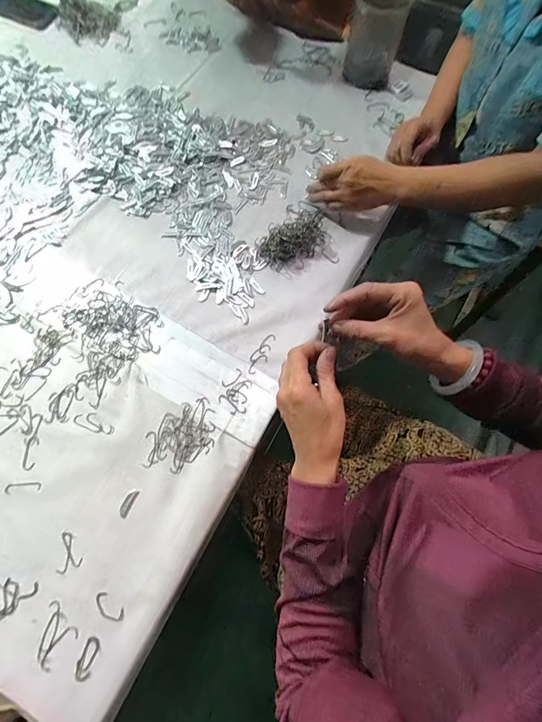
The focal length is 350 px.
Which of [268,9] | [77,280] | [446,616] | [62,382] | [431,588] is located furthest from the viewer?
[268,9]

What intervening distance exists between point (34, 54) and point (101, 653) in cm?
113.5

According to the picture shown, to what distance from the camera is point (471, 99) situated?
0.66 m

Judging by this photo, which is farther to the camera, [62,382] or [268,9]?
[268,9]

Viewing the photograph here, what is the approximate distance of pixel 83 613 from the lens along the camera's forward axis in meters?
0.42

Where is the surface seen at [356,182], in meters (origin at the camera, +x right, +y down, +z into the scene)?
(0.132, -0.277, 0.546)

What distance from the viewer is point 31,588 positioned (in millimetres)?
433

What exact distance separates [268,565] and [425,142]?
2.620 feet

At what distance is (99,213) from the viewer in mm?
623

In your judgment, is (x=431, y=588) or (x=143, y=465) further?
(x=143, y=465)

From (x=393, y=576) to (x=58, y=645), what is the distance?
402 millimetres

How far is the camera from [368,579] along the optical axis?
0.34m

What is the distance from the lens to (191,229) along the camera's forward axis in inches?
24.04

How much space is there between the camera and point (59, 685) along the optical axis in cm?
39.9

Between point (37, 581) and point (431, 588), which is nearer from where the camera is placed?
point (431, 588)

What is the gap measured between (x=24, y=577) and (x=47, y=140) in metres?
0.74

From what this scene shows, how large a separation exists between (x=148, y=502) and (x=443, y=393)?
1.276 ft

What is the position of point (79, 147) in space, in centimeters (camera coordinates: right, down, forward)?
(-35.9, -40.0, 66.0)

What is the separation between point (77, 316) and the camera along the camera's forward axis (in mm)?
553

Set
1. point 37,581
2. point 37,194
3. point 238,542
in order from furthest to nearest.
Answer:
point 238,542
point 37,194
point 37,581

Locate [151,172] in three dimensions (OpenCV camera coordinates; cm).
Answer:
(-21.9, -34.5, 64.4)

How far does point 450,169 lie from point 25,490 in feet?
2.51

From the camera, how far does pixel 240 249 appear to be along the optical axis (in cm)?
59.6
